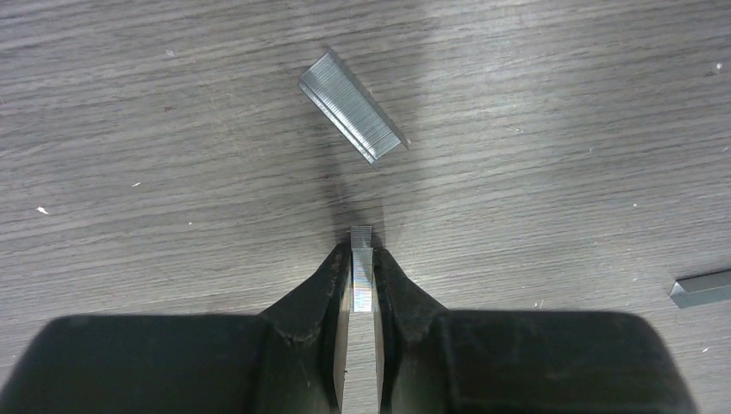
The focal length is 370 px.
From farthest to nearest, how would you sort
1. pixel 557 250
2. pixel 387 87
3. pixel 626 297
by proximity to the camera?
pixel 626 297, pixel 557 250, pixel 387 87

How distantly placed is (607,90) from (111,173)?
0.16 m

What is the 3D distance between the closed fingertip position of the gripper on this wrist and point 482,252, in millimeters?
52

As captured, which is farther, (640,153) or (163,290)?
(163,290)

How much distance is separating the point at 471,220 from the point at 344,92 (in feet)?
0.23

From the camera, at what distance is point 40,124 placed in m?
0.11

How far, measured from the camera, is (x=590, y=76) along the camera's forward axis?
0.11 m

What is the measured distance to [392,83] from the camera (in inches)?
4.33

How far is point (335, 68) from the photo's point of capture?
10.6cm

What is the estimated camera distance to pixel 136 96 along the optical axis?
4.23 inches

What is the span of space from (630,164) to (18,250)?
0.752 feet

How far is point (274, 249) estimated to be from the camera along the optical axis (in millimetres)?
147

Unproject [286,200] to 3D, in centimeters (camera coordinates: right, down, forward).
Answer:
(-2.8, -0.3, 13.3)

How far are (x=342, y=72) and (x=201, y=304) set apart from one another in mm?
120

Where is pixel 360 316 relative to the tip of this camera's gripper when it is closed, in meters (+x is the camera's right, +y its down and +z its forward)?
(0.000, 0.034, 0.028)

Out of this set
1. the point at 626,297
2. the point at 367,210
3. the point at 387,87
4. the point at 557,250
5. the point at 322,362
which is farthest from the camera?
the point at 626,297

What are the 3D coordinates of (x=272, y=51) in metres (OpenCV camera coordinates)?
(-0.025, -0.044, 0.102)

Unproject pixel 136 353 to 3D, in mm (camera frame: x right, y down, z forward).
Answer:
(-20, 12, 32)

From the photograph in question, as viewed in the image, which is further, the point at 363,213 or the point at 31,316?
the point at 31,316

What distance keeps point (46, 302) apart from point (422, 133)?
6.76 inches

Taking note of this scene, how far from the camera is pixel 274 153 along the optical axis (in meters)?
0.12

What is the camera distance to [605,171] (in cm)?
13.4

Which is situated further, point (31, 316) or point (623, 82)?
point (31, 316)

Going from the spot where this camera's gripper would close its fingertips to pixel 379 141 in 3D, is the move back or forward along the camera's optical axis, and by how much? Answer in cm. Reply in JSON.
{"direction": "back", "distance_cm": 2.8}

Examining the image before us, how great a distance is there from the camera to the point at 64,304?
6.27 inches

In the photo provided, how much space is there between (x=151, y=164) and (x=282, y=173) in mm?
42

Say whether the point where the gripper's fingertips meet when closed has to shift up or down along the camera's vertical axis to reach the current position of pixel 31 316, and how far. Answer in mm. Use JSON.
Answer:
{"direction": "down", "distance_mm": 29}
